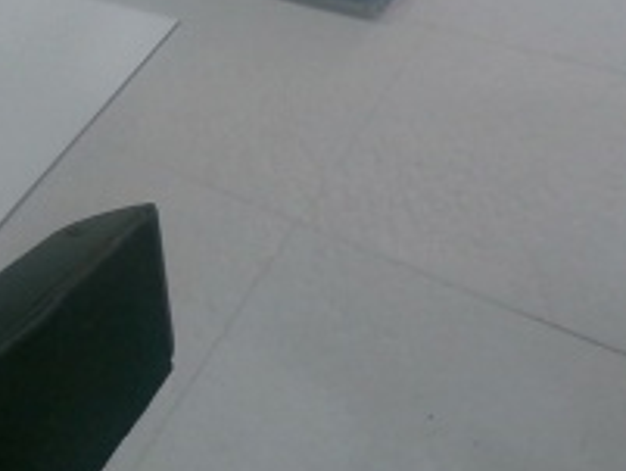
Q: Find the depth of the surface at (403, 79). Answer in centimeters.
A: roughly 23.8 centimeters
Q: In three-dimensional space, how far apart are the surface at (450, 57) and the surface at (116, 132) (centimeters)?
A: roughly 12.8 centimeters
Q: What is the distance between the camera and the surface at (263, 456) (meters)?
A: roughly 0.186 meters
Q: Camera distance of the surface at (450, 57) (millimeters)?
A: roughly 236 millimeters
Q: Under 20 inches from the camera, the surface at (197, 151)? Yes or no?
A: yes
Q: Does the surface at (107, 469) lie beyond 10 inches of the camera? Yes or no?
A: no
